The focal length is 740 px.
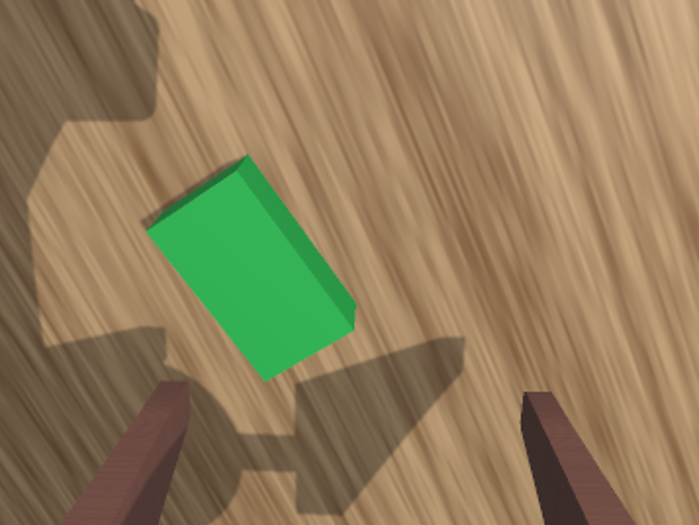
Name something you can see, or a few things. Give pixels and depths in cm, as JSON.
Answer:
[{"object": "block", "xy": [255, 269], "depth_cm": 19.5}]

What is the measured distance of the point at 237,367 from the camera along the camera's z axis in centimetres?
22.6

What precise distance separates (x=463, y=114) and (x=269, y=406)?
4.19 inches

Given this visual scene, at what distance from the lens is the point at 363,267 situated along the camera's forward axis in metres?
0.212

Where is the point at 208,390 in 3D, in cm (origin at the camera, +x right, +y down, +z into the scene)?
(-4.4, 4.0, 23.0)

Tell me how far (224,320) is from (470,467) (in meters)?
0.094

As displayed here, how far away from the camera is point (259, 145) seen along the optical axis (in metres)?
0.200

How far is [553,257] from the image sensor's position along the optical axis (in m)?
0.208

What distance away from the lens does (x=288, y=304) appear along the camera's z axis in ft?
0.651

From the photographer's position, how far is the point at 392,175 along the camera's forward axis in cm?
20.1

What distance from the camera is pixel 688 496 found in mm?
237

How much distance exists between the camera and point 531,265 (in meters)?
0.209

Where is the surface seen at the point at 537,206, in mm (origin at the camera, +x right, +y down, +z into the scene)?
(51, -15, 203)
